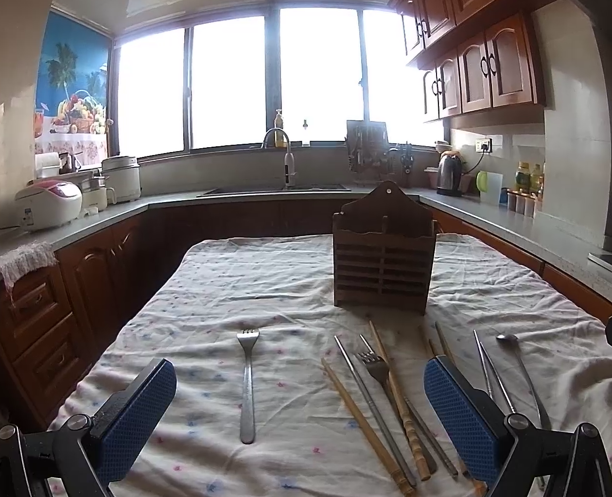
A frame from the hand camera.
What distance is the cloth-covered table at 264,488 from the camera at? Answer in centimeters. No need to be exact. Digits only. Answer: 16
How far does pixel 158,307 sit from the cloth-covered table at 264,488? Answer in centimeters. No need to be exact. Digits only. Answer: 35
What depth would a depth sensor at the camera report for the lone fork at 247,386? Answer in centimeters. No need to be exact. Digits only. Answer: 28
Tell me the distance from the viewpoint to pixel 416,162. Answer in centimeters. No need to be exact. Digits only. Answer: 187
